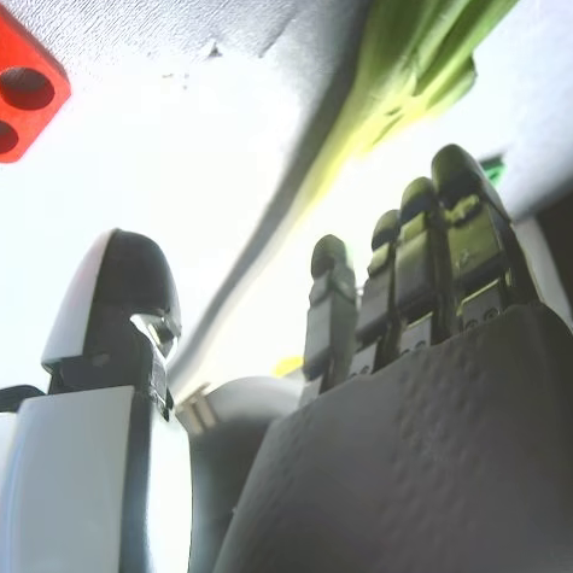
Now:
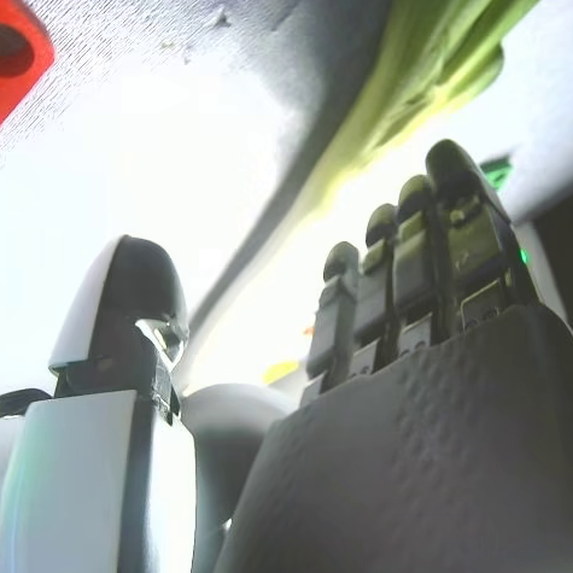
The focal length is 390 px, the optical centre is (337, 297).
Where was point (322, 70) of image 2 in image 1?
[308, 88]
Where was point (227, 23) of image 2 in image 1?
[219, 53]
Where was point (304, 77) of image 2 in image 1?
[292, 95]
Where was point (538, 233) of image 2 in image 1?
[541, 227]
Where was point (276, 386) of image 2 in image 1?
[290, 378]
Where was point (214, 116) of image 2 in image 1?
[211, 132]
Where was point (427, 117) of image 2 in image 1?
[408, 126]
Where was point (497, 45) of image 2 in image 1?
[469, 57]
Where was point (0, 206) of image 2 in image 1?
[27, 217]
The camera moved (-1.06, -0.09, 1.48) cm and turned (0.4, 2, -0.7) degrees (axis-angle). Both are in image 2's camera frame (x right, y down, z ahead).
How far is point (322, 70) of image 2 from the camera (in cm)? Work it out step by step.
Same point in image 1: (308, 88)
Lens distortion: small
With the camera's turn undone = (308, 88) rotated by (-0.4, -2, 0.7) degrees = (297, 90)
Shift in x = 297 - 322 = -25 px
Pixels from centre = 297 - 337 = -40 px
Depth = (focal length * move right - pixels from centre * move ahead) / shift = (390 * (-1.06) - (-40) * 1.48) / (-25) = (-413.4 - (-59.2)) / (-25) = -354.2 / (-25) = 14.2 cm
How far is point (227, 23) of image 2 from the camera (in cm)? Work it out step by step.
Same point in image 1: (219, 53)
Lens distortion: small
With the camera's turn undone = (219, 53) rotated by (-0.4, -2, 0.7) degrees = (208, 53)
Shift in y = 53 - 23 = 30 px
Pixels from centre = 53 - 297 = -244 px
Depth = (focal length * move down - pixels from centre * move ahead) / shift = (390 * (-0.09) - (-244) * 1.48) / 30 = (-35.1 - (-361.12)) / 30 = 326.02 / 30 = 10.9 cm
